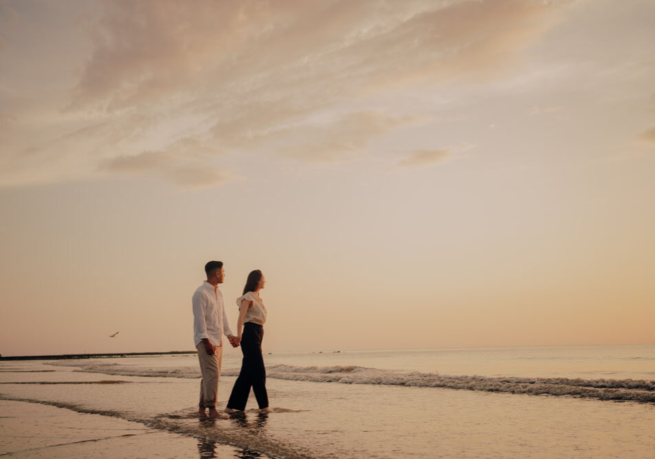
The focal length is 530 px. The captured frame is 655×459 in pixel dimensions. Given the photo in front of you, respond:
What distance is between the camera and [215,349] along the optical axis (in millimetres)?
8195

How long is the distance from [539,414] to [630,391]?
3715 mm

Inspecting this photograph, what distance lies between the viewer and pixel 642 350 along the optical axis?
207 feet

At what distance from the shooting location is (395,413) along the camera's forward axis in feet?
28.5

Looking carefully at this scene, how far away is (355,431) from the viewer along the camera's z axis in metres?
6.71

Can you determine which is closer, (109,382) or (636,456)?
(636,456)

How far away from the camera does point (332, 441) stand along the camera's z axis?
6016mm

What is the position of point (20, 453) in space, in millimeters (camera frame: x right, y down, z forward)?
(-3159, 2297, 5457)

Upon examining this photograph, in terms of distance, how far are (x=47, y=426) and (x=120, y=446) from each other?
2.49 m

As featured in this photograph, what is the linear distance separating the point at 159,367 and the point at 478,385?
98.2 ft

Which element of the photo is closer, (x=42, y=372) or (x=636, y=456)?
(x=636, y=456)

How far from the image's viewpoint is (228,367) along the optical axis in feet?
103

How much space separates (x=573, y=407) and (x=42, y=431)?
27.4 ft

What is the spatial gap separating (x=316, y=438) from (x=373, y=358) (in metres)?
66.7

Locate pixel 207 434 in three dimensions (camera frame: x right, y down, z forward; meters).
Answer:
(-1.48, 2.53, 6.55)

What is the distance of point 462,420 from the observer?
7746 mm

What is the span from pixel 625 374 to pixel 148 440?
70.3ft

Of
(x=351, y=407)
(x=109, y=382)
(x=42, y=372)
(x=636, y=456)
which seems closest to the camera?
(x=636, y=456)

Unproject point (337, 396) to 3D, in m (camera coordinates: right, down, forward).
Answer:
(0.24, 3.84, 12.25)

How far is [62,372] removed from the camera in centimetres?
3005

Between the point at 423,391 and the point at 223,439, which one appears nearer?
the point at 223,439

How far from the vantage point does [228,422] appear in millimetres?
7598

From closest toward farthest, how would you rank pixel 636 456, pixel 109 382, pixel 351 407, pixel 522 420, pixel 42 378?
pixel 636 456 < pixel 522 420 < pixel 351 407 < pixel 109 382 < pixel 42 378
